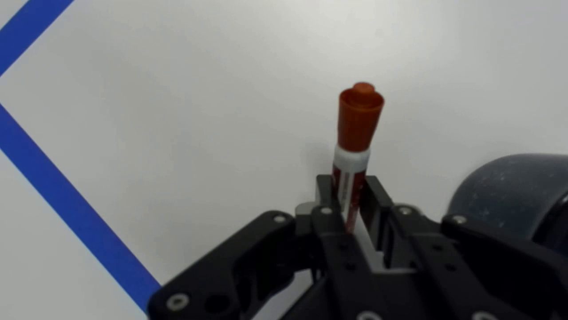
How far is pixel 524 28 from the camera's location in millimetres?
207

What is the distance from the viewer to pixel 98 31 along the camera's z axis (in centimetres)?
23.3

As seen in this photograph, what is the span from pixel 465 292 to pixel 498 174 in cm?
13.4

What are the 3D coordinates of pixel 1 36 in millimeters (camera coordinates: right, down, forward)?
(-208, -92, 239)

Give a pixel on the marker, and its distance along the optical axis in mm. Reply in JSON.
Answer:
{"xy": [357, 122], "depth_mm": 129}

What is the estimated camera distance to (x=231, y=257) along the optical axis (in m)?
0.099

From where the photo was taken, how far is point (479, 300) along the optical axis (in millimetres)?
74

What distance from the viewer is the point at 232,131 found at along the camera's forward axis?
22.7 centimetres

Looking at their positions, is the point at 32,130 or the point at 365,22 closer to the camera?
the point at 365,22

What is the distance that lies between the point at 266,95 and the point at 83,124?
0.136 metres

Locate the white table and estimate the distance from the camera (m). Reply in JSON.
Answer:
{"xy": [200, 133], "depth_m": 0.229}

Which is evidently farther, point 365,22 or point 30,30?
point 30,30

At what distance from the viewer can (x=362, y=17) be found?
0.216 meters

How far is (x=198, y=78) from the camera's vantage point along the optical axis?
228mm

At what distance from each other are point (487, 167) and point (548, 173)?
2.09 inches

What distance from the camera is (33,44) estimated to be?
237 mm

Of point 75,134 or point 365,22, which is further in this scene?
point 75,134

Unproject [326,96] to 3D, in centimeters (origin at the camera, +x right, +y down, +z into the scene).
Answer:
(2.8, -4.4, 22.1)

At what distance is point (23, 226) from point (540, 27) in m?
0.385
